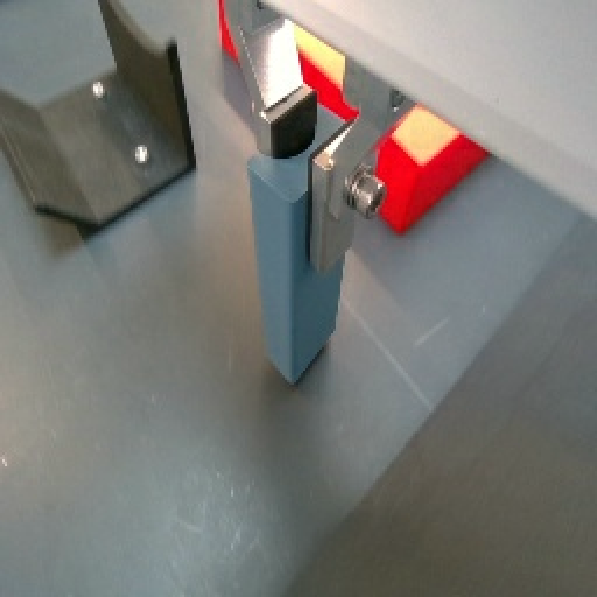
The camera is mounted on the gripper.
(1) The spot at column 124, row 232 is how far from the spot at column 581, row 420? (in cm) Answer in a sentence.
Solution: The distance of the spot at column 581, row 420 from the spot at column 124, row 232 is about 26.4 centimetres.
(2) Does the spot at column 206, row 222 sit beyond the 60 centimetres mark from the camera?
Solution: Nope
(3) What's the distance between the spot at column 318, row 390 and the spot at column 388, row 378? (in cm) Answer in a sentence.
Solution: distance from the spot at column 318, row 390 to the spot at column 388, row 378 is roughly 4.2 centimetres
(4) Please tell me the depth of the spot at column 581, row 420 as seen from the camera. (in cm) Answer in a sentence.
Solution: Along the camera's viewing axis, the spot at column 581, row 420 is 14.6 centimetres out.
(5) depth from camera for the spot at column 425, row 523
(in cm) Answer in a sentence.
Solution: The camera sees the spot at column 425, row 523 at a depth of 14.9 centimetres.
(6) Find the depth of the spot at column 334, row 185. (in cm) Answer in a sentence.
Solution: Along the camera's viewing axis, the spot at column 334, row 185 is 12.7 centimetres out.
